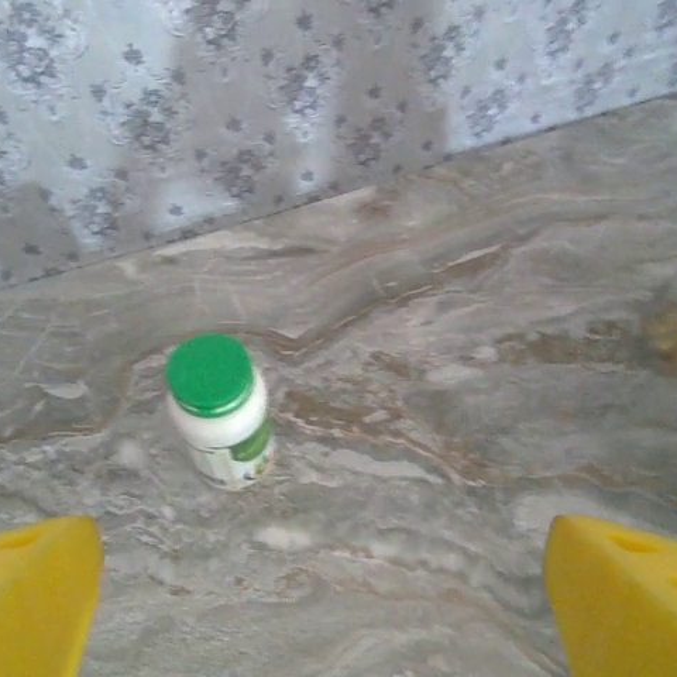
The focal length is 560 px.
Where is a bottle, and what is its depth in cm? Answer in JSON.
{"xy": [217, 405], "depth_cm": 25.5}
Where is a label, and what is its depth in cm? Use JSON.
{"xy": [237, 466], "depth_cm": 29.8}
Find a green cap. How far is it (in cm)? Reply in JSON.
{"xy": [209, 370], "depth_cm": 26.0}
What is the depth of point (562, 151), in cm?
51.9
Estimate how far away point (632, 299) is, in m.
0.418
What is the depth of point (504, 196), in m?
0.483
